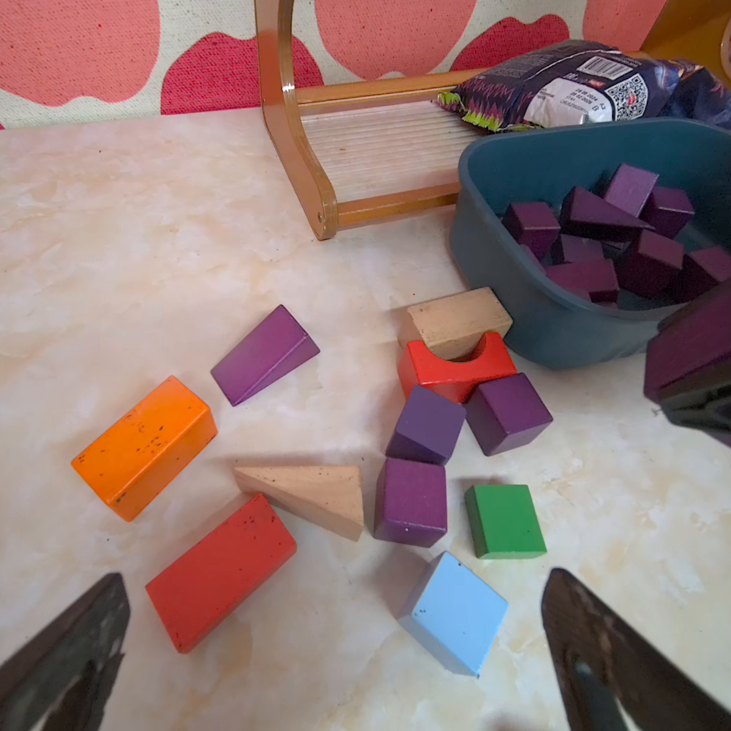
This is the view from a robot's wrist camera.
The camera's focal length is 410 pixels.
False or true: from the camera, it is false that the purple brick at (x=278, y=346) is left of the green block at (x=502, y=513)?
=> false
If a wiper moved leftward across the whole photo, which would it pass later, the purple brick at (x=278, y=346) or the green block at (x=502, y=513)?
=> the purple brick
